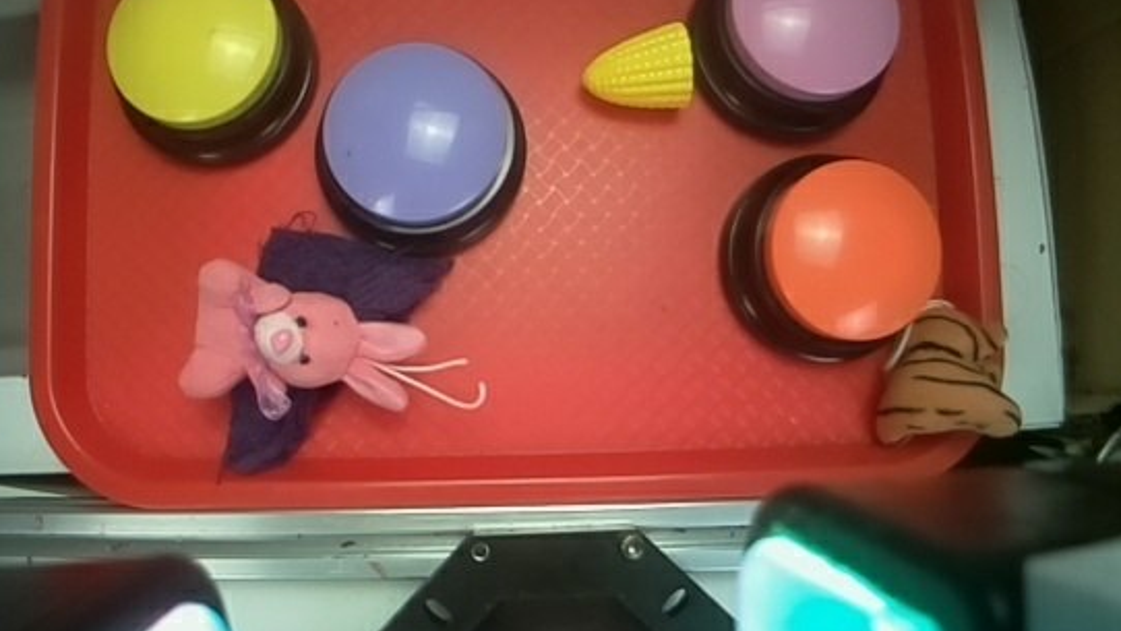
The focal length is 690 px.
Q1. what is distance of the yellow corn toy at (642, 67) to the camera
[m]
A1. 0.275

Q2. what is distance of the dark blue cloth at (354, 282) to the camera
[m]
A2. 0.279

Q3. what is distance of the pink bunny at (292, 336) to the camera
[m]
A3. 0.258

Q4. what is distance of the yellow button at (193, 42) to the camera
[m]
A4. 0.259

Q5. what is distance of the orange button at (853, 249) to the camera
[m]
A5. 0.259

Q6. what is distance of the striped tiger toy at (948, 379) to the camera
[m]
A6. 0.268

